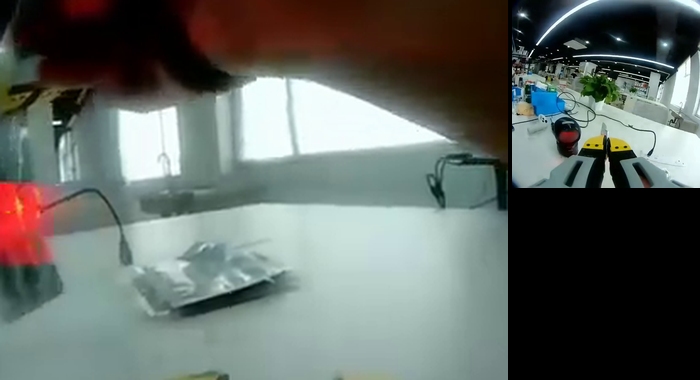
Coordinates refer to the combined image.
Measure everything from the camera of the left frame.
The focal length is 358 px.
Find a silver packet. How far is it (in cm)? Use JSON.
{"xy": [210, 277], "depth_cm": 37.6}
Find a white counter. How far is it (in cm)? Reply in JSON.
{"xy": [477, 323], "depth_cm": 21.6}
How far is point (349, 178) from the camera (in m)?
1.71
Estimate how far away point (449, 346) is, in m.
0.19
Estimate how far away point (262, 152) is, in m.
2.24
